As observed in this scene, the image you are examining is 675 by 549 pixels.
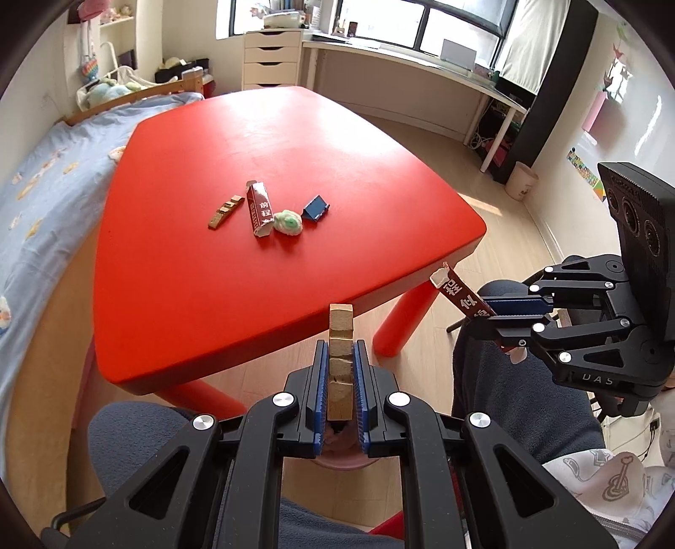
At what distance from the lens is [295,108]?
1.629 feet

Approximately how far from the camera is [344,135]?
429 millimetres

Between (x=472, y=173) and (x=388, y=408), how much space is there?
6.047 ft

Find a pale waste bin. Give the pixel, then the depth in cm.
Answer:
(521, 181), 131.3 cm

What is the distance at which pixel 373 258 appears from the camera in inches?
10.33

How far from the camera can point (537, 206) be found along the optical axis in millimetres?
1297

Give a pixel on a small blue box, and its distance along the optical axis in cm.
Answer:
(317,208), 28.1 cm

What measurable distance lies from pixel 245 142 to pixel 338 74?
1747mm

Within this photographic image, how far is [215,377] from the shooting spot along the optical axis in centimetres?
59.6

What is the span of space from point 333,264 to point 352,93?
2.007 m

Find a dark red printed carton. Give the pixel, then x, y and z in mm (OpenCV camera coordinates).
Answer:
[457, 293], at (75, 5, 155)

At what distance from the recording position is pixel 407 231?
294 mm

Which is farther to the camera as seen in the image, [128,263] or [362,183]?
[362,183]

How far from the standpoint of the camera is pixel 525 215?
4.417 feet

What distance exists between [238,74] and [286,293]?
2.216 meters

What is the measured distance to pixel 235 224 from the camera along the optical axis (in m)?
0.264

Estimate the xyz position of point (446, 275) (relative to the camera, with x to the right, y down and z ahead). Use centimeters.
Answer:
(6.6, -0.7, 15.3)

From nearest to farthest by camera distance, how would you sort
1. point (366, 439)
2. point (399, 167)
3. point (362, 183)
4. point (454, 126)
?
1. point (366, 439)
2. point (362, 183)
3. point (399, 167)
4. point (454, 126)

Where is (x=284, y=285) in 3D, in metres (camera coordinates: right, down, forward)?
(-0.050, 0.000, 0.230)

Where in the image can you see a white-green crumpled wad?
(288, 222)

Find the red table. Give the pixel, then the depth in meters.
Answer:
[262, 139], 0.386 meters

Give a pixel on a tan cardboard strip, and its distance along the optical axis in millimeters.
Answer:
(339, 333), 130 millimeters

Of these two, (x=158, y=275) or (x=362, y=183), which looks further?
(x=362, y=183)
